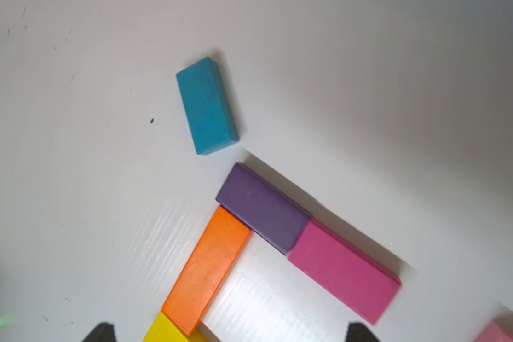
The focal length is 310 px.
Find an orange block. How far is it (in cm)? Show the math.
Location: (227, 234)
Endpoints: (174, 324), (235, 218)
Size in pixels = sqrt((235 - 174)**2 + (324 - 218)**2) = 122 px
True size ~ 8.8 cm
Depth = focal length * true size / size in pixels = 310 * 8.8 / 122 = 22.4 cm
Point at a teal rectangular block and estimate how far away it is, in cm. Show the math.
Location: (202, 89)
Endpoints: (194, 64), (218, 149)
Size in pixels = sqrt((218 - 194)**2 + (149 - 64)**2) = 88 px
True size ~ 5.9 cm
Depth = focal length * true size / size in pixels = 310 * 5.9 / 88 = 20.8 cm
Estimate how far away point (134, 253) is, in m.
0.250
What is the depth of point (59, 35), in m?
0.282
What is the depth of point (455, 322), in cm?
17.1
